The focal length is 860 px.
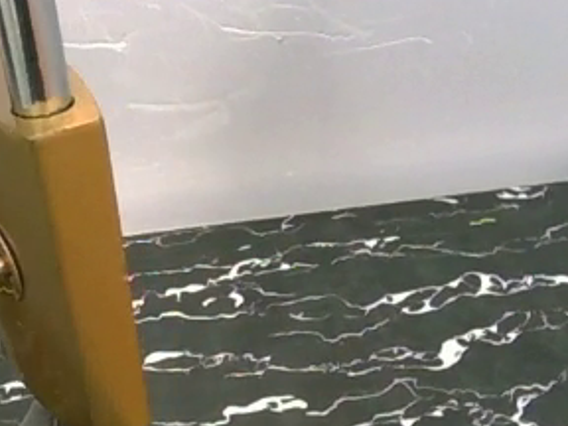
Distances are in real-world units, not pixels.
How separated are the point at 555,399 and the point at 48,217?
19.76 inches

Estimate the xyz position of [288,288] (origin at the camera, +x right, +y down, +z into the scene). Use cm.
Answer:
(0.2, 5.6, 63.3)

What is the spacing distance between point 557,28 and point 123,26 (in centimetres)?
33.5

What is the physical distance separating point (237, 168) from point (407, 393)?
0.892 feet

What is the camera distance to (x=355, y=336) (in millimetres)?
590

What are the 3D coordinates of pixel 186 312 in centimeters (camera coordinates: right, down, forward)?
(-7.1, 7.2, 61.2)

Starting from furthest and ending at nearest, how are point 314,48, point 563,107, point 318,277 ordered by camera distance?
point 563,107 → point 314,48 → point 318,277

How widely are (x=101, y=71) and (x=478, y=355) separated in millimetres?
346

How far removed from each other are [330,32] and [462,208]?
17.2 centimetres

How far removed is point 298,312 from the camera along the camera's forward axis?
61.1 cm

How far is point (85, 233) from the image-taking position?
9.2cm

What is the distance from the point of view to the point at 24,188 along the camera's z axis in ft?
0.30

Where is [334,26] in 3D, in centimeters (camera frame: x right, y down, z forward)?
(3.4, -13.9, 68.5)

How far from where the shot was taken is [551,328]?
23.49 inches

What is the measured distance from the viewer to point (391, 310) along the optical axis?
61.0 cm

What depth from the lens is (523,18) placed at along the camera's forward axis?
71.4 cm

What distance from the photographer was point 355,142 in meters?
0.75

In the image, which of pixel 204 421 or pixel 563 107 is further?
pixel 563 107

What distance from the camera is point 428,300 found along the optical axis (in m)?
0.62

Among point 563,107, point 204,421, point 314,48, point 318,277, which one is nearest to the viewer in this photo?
point 204,421

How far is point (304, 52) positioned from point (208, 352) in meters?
0.25

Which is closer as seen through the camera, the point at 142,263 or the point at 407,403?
the point at 407,403
